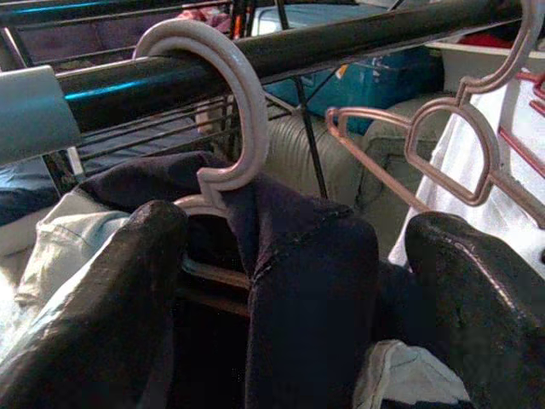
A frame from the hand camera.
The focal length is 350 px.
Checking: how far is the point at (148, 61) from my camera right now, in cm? 10.0 cm
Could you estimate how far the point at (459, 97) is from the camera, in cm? 24.1 cm
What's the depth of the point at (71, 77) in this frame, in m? 0.097 m
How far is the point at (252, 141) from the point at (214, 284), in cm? 6.3 cm
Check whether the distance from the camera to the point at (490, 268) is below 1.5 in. Nope
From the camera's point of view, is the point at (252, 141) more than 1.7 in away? Yep
